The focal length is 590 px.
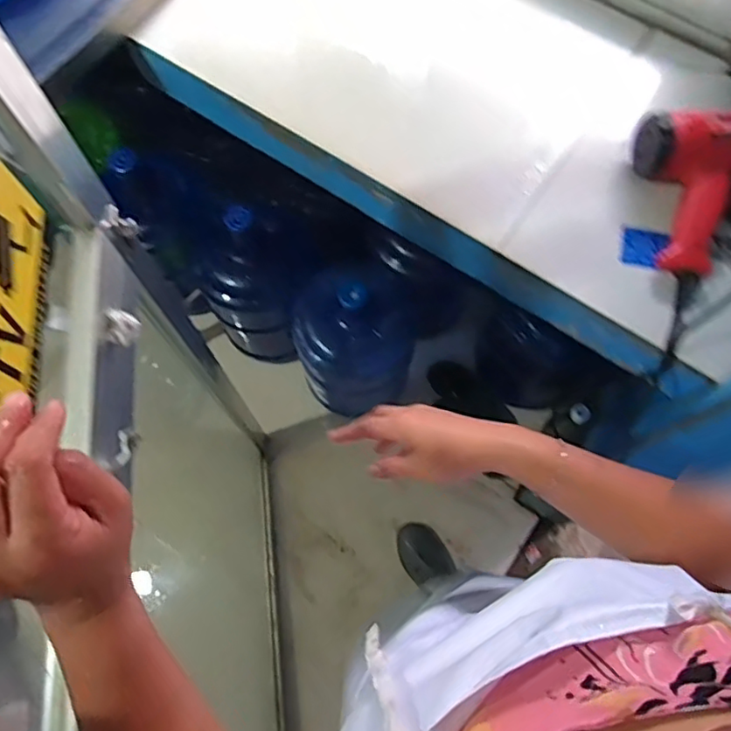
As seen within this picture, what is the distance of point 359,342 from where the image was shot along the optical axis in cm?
116.0

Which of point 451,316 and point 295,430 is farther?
point 295,430

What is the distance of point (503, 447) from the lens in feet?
1.597

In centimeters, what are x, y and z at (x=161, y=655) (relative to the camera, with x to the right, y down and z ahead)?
(-12.0, 17.0, 34.8)

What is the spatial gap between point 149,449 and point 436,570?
71.2cm

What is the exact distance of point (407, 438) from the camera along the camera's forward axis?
508 mm

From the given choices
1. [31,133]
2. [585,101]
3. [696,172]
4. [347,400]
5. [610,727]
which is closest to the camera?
[610,727]

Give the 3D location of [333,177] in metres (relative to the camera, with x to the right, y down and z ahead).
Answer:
(-0.042, -0.249, 0.789)

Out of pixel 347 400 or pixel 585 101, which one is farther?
pixel 347 400

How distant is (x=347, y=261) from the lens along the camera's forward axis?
126.9 centimetres

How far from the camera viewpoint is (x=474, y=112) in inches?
39.90

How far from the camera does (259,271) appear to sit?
1.222 meters

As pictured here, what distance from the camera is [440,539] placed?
1.426m

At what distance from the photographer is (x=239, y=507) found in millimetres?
1445

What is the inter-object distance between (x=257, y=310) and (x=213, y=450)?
39.7cm

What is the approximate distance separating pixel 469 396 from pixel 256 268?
636 mm

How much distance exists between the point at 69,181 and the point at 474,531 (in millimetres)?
1208

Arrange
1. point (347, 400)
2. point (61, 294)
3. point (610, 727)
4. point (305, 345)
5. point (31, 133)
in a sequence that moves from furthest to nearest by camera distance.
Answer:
point (347, 400)
point (305, 345)
point (61, 294)
point (31, 133)
point (610, 727)

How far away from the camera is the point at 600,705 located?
0.813 feet

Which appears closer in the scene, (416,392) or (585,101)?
(585,101)

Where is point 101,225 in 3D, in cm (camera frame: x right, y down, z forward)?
(-24.6, -13.1, 55.4)

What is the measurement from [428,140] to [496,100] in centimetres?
14.4

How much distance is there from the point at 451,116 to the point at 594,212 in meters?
0.430
